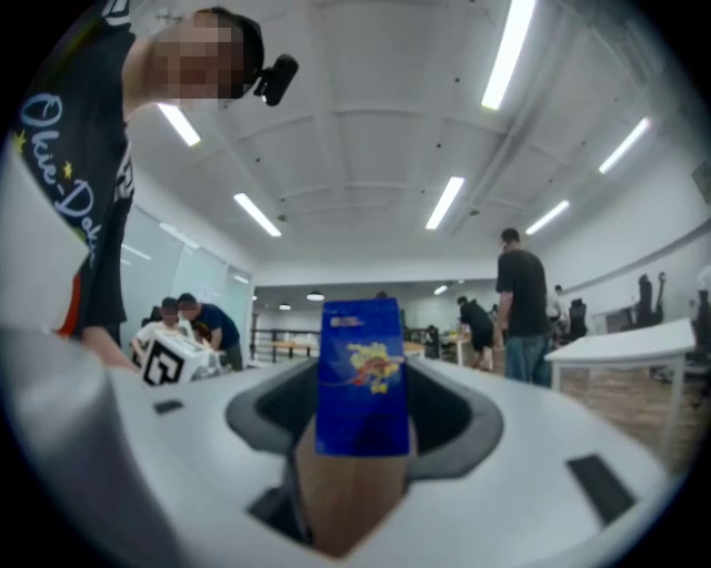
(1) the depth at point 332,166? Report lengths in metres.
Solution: 2.55 metres
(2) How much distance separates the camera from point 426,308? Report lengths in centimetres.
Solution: 626 centimetres
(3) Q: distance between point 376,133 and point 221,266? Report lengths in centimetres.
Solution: 370 centimetres
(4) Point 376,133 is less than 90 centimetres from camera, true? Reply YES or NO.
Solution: NO
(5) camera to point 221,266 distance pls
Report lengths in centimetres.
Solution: 281 centimetres
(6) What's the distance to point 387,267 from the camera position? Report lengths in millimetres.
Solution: 3883 millimetres
